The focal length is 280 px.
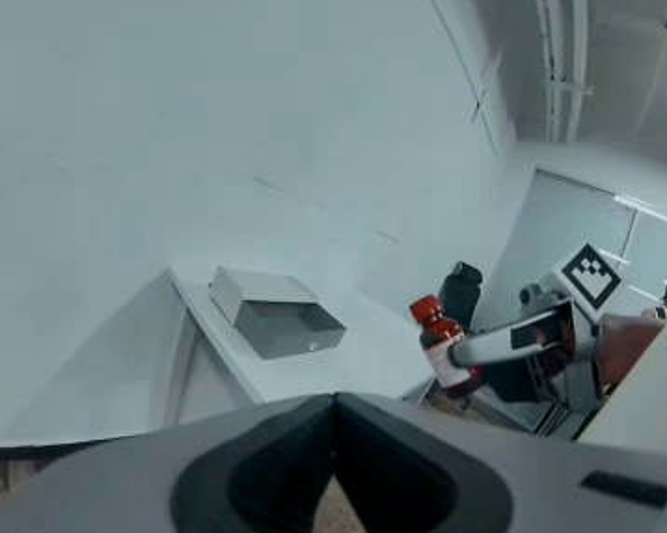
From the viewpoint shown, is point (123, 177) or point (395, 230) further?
point (395, 230)

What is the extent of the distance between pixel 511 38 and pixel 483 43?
64.8 centimetres

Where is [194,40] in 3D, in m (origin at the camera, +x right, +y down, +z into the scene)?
(-0.313, -0.511, 0.489)

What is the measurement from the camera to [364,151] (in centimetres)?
101.5

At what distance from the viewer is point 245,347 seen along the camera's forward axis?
1.646 ft

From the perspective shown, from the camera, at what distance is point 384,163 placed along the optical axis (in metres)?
1.125

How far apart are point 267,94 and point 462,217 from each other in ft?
5.836

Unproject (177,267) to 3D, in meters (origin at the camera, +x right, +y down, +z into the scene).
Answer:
(-0.419, 0.004, 0.699)

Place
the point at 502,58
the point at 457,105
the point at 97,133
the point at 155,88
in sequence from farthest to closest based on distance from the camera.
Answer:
the point at 502,58
the point at 457,105
the point at 155,88
the point at 97,133

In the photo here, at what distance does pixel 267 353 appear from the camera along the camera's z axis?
0.489 meters

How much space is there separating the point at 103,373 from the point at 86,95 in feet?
2.323

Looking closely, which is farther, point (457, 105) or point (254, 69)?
point (457, 105)

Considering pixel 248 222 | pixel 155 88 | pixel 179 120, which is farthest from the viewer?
pixel 248 222

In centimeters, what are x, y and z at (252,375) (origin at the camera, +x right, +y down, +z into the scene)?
(-13.1, 17.8, 43.2)

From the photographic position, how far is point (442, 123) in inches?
52.10

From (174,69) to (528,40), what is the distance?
292.0 centimetres

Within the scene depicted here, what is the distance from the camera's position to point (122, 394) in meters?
0.698

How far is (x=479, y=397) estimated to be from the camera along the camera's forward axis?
2.375 meters

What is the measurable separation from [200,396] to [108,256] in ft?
2.032

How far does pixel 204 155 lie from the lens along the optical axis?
632mm

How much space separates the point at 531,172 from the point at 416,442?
10.199ft

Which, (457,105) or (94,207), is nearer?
(94,207)

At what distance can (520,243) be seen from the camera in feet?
7.845
